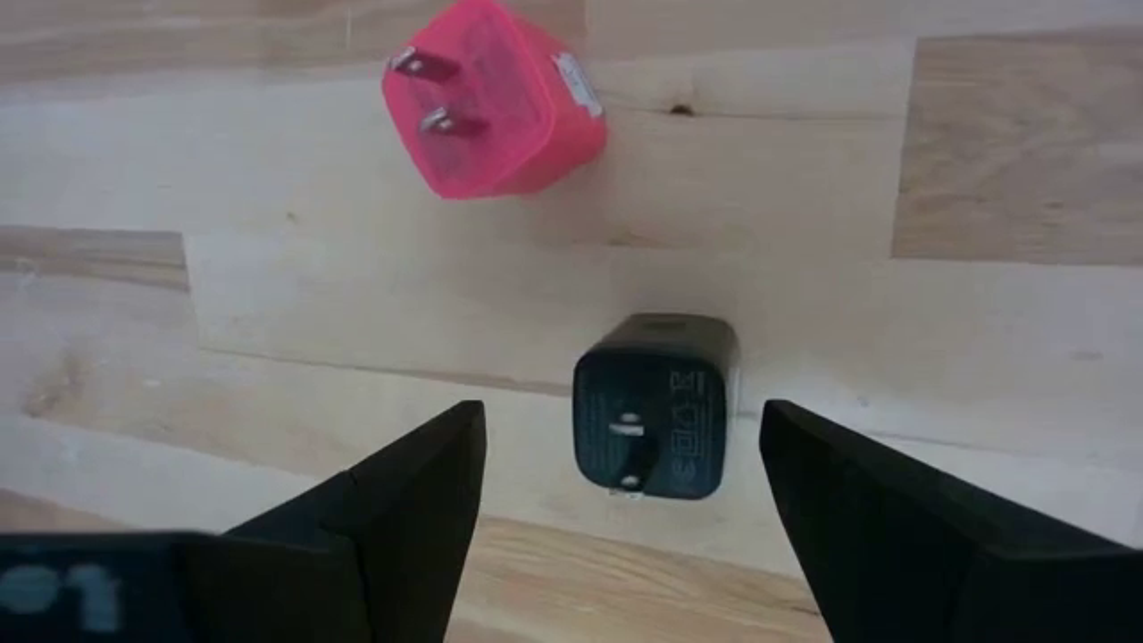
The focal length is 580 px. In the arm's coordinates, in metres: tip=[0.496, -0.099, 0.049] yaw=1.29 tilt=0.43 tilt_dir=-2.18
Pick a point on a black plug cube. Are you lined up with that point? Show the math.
Black plug cube: pixel (652, 374)
Where the gripper would land: (643, 414)
Error right in the picture ~ 0.002 m
Error up in the picture ~ 0.009 m
Picture right, in the arm's axes = (cos(yaw), sin(yaw)) = (cos(1.29), sin(1.29)) = (0.277, 0.961)
Picture up, in the arm's axes = (-sin(yaw), cos(yaw)) = (-0.961, 0.277)
Move = error right * picture right + error up * picture up = 0.002 * (0.277, 0.961) + 0.009 * (-0.961, 0.277) = (-0.008, 0.004) m
Goal = tip + move = (0.496, -0.099) + (-0.008, 0.004) = (0.488, -0.095) m
Distance to move = sqrt((-0.008)**2 + 0.004**2) = 0.009 m
Lined up (within 0.02 m)? 0.009 < 0.02, so yes
